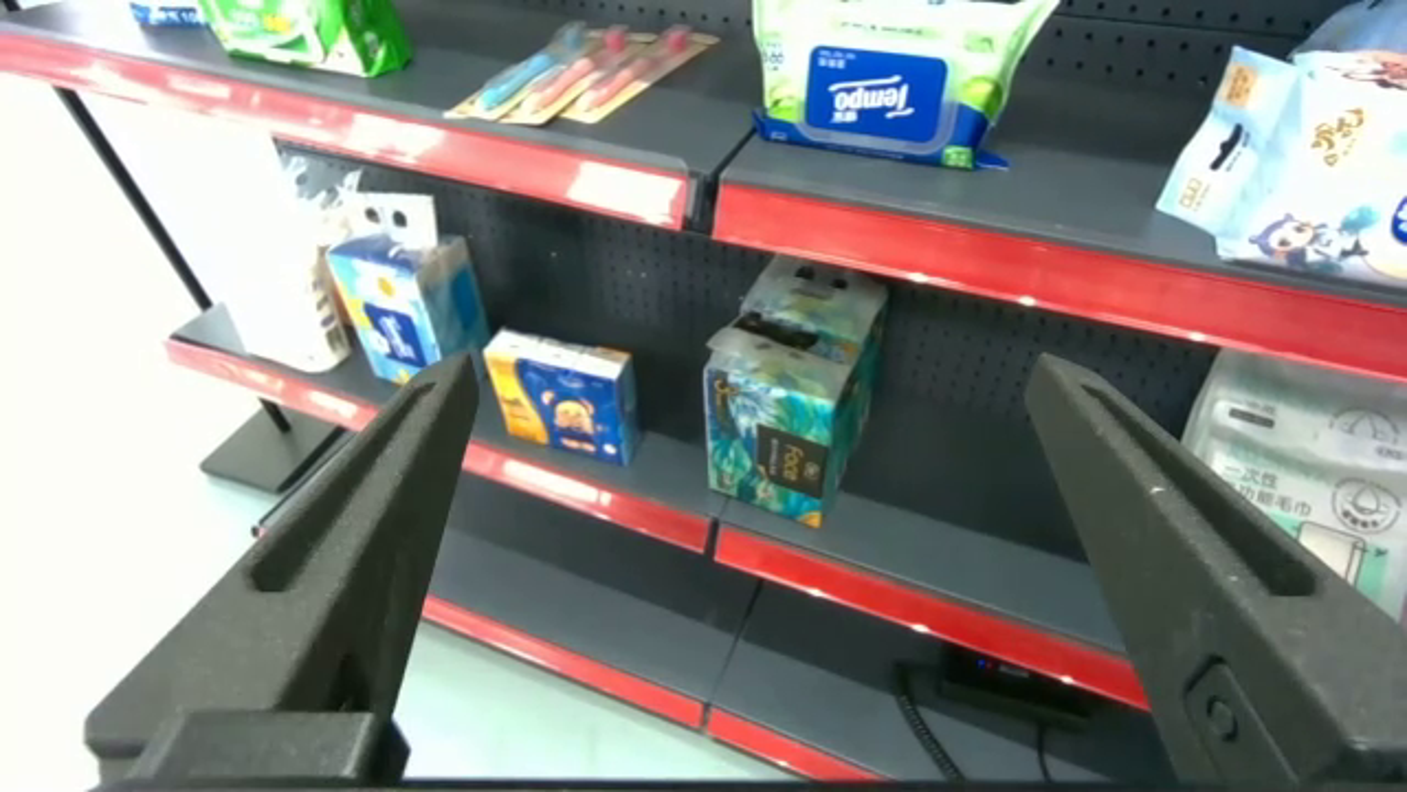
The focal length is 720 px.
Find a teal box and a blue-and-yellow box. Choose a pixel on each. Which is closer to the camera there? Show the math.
Teal box: at (794, 410), depth ≈ 65.3 cm
Blue-and-yellow box: at (563, 397), depth ≈ 75.4 cm
Depths: 65.3 < 75.4
Closer: teal box
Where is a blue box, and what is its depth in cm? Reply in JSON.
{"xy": [403, 295], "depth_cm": 77.3}
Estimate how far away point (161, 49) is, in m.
0.658
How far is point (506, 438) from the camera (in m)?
0.824
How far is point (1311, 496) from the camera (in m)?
0.658
